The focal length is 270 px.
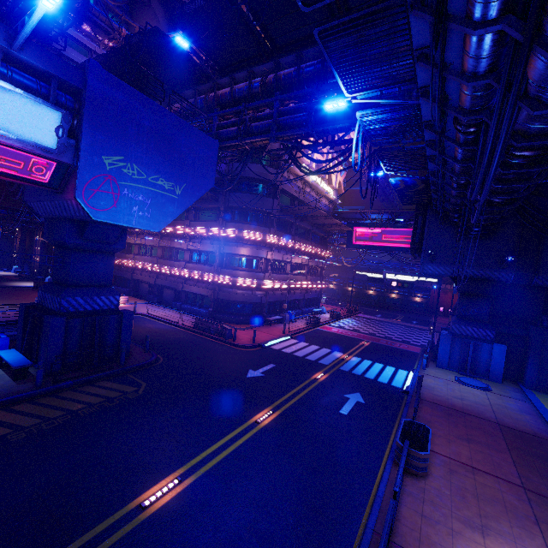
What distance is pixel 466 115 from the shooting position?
7.55m

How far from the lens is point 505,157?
832 centimetres

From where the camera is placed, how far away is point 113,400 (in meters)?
11.7

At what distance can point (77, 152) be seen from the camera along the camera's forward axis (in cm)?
1088

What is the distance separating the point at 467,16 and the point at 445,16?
0.41 m

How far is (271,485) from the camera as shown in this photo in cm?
822

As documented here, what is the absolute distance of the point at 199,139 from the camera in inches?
615

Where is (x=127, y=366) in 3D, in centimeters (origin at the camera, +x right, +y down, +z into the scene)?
(-789, 499, 1472)

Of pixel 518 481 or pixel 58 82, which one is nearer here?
pixel 518 481

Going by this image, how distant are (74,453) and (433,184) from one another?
1964 cm

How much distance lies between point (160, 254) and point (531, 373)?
36.0 meters

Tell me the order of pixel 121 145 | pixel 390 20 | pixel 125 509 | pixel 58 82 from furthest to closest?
pixel 390 20, pixel 121 145, pixel 58 82, pixel 125 509

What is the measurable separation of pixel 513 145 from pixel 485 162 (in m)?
1.33

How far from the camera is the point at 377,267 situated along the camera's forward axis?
65.2 meters

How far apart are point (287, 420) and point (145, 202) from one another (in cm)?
1206

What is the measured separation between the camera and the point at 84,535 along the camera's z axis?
6188mm

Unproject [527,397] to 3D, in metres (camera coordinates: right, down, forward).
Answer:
(16.03, 7.81, 17.30)

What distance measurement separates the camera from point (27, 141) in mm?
9461

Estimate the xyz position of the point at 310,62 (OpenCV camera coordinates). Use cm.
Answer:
(207, -1203, 1562)

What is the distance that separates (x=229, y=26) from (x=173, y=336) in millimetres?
20478

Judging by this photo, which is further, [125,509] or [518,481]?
[518,481]

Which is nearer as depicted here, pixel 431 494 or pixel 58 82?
pixel 431 494

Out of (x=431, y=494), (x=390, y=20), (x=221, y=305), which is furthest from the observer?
(x=221, y=305)
